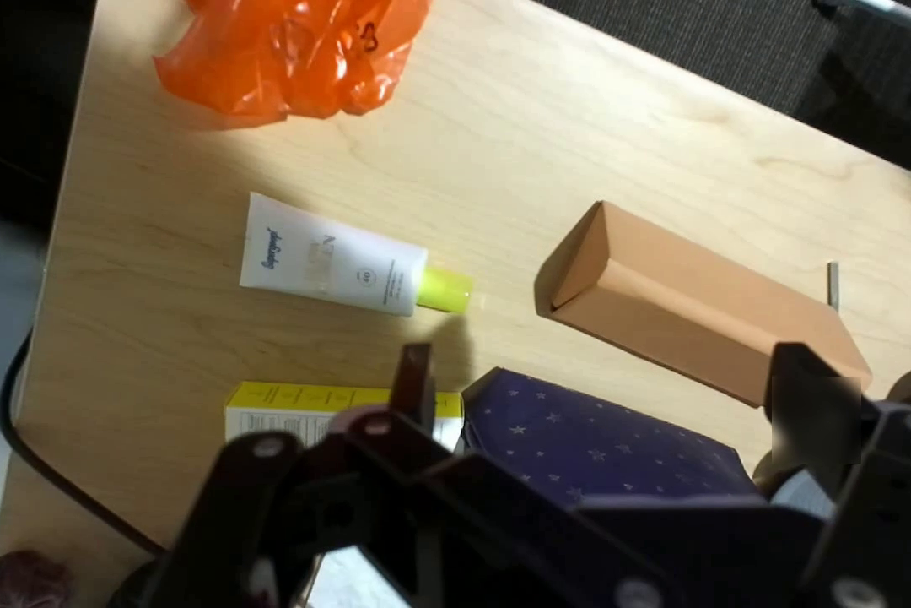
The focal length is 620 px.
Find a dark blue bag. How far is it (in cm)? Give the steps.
Pixel: (595, 435)
Opposite edges: (465, 414), (720, 495)
Apparent size = √((720 − 465)² + (495 − 414)²) = 268 px
Real size ≈ 14.3 cm
Distance from the camera = focal length × real size / apparent size = 620 × 14.3 / 268 = 33.1 cm
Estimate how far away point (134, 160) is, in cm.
32.7
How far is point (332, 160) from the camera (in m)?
0.334
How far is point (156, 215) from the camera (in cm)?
33.7
